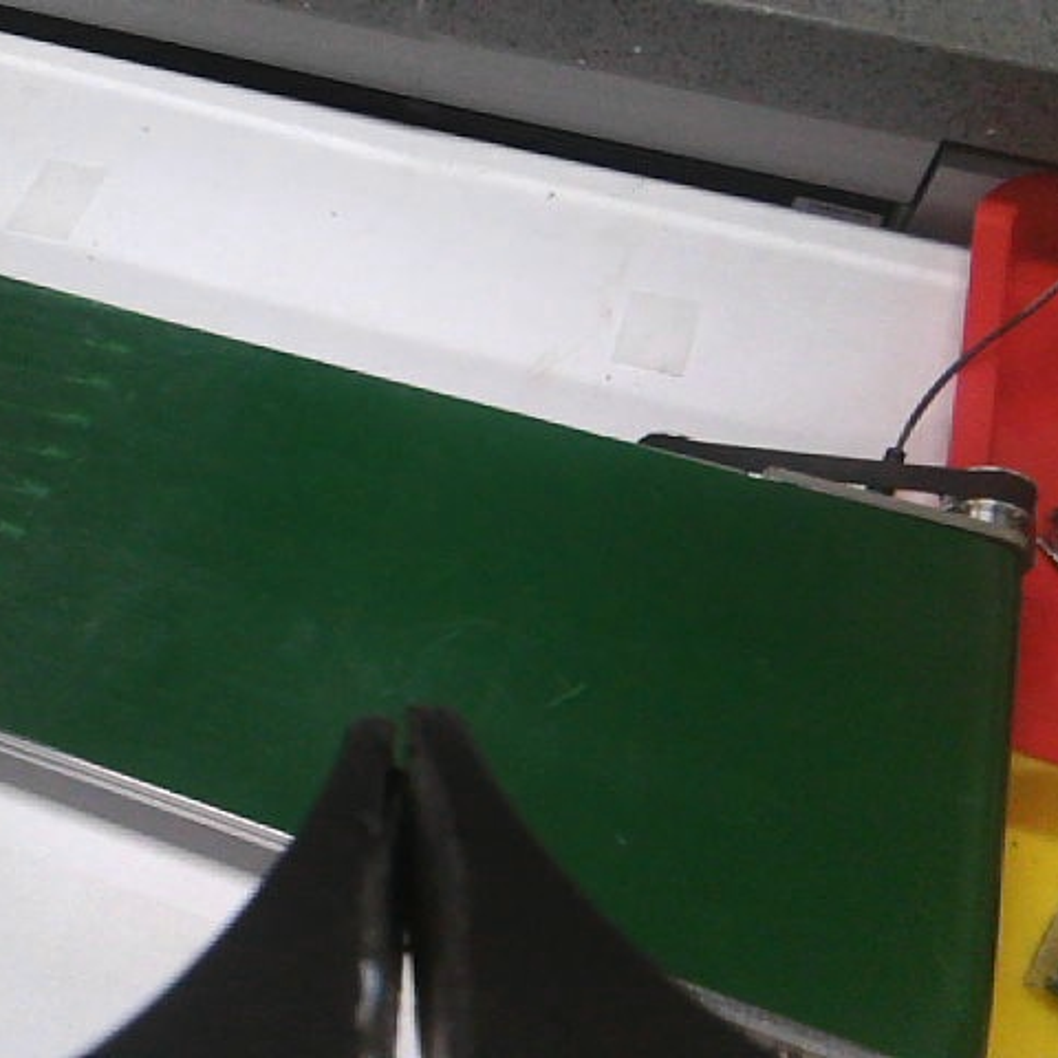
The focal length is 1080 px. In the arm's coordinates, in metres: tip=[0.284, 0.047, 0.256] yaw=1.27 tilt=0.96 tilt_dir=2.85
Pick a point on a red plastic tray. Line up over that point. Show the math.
Red plastic tray: pixel (1032, 402)
Where the gripper would land: (434, 1045)
Error right in the image ≈ 0.235 m
Error up in the image ≈ 0.229 m
Image right, in the arm's axes = (cos(yaw), sin(yaw)) = (cos(1.27), sin(1.27)) = (0.296, 0.955)
Image up, in the arm's axes = (-sin(yaw), cos(yaw)) = (-0.955, 0.296)
Move = error right * image right + error up * image up = 0.235 * (0.296, 0.955) + 0.229 * (-0.955, 0.296) = (-0.149, 0.292) m
New position = tip + move = (0.284, 0.047) + (-0.149, 0.292) = (0.135, 0.339) m
Length of the move = sqrt((-0.149)^2 + 0.292^2) = 0.328 m
Lined up already (within 0.02 m)? 0.328 >= 0.02, so no
